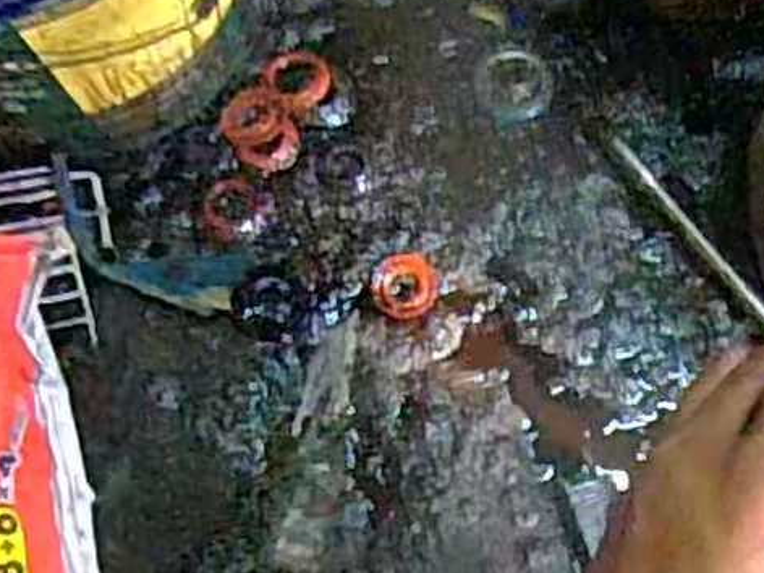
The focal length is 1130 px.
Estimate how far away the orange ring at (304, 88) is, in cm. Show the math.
Edges: (261, 78), (334, 78)
True size ~ 5.8 cm
Apparent size = 334 - 261 = 73 px
Depth = focal length * true size / apparent size = 1130 * 5.8 / 73 = 89.8 cm
